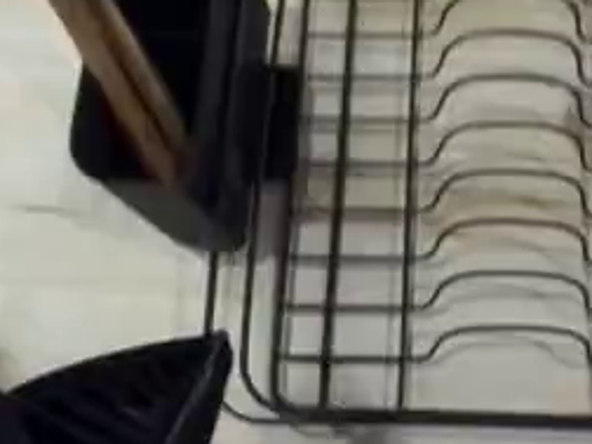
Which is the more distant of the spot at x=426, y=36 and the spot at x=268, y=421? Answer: spot at x=426, y=36
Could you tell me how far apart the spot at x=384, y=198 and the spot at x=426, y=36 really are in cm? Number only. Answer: 10.7
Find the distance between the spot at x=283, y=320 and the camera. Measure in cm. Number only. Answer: 45.9
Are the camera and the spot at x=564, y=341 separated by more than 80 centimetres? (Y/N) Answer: N.
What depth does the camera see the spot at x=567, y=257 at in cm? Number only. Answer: 45.9
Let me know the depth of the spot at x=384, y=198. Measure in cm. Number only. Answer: 48.0
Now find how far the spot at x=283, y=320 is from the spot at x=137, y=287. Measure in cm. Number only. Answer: 8.2
